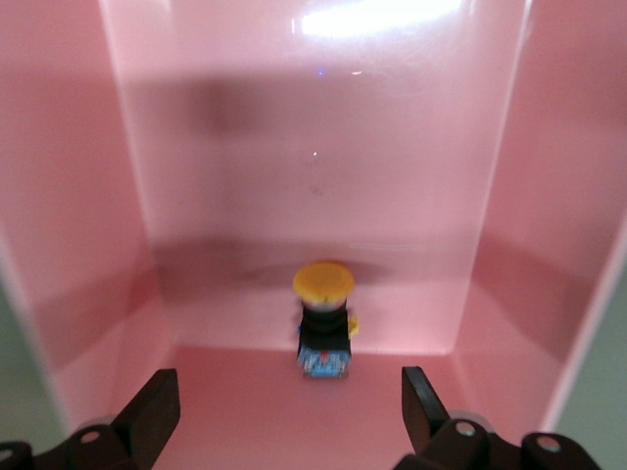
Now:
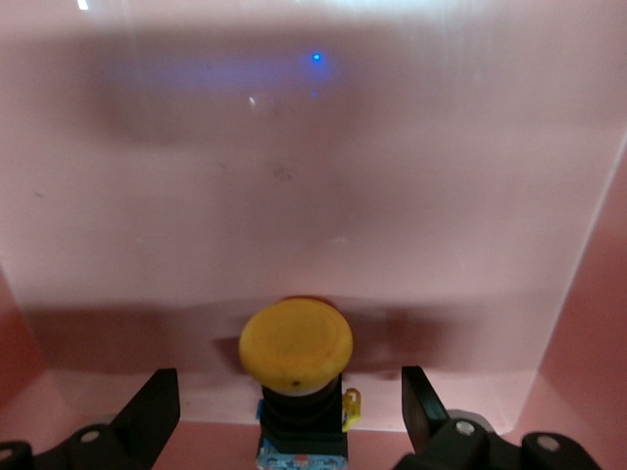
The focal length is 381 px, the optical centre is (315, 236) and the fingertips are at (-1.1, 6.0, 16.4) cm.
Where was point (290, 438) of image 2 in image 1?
[318, 339]
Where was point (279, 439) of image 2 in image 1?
[312, 340]
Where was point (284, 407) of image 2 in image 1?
[316, 319]
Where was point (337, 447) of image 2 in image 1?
[345, 347]
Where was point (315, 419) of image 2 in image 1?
[333, 329]
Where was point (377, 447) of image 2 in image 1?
[368, 362]
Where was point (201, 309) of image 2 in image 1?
[266, 270]
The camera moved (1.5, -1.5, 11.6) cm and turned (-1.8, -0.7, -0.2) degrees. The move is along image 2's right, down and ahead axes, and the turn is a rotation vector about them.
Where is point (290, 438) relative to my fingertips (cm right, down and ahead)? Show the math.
Match in image 1: (318, 339)
Lens distortion: small
Without the rotation = (318, 339) rotated by (1.8, 0.7, 0.2) degrees = (322, 326)
Parallax in y = 326 - 438 = -112 px
Pixels from centre = 326 - 236 = 90 px
Depth = (focal length * move down - pixels from centre * move ahead) / parallax = (381 * (-1.5) - 90 * 11.6) / (-112) = (-571.5 - 1044) / (-112) = -1615.5 / (-112) = 14.4 cm
Right of the camera = (x - centre x) * depth / focal length = (290 - 315) * 14.4 / 381 = -0.9 cm
Down from the camera = (y - centre y) * depth / focal length = (438 - 236) * 14.4 / 381 = 7.6 cm
From the fingertips = (right, down, depth) - fingertips = (-0.9, 7.6, 14.4) - (-1.1, 6.0, 16.4) = (0.2, 1.6, -2.0) cm
Would closing now pinch that exact spot? maybe
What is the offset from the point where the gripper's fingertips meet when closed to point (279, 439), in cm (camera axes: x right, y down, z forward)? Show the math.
Match in image 1: (312, 340)
Lens distortion: small
Without the rotation = (312, 340) rotated by (1.8, 0.7, 0.2) degrees = (316, 327)
Parallax in y = 327 - 439 = -112 px
Pixels from centre = 327 - 236 = 91 px
Depth = (focal length * move down - pixels from centre * move ahead) / parallax = (381 * (-1.5) - 91 * 11.6) / (-112) = (-571.5 - 1055.6) / (-112) = -1627.1 / (-112) = 14.5 cm
Right of the camera = (x - centre x) * depth / focal length = (279 - 315) * 14.5 / 381 = -1.4 cm
Down from the camera = (y - centre y) * depth / focal length = (439 - 236) * 14.5 / 381 = 7.7 cm
From the fingertips = (right, down, depth) - fingertips = (-1.4, 7.7, 14.5) - (-1.1, 6.0, 16.4) = (-0.3, 1.7, -1.9) cm
Would closing now pinch that exact spot? maybe
